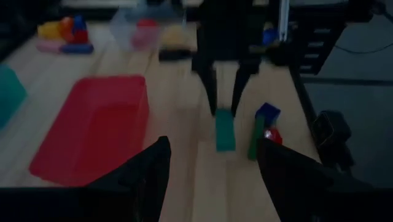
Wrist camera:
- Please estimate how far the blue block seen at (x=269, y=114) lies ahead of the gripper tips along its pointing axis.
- approx. 8.9 in
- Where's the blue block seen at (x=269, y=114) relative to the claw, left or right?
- right
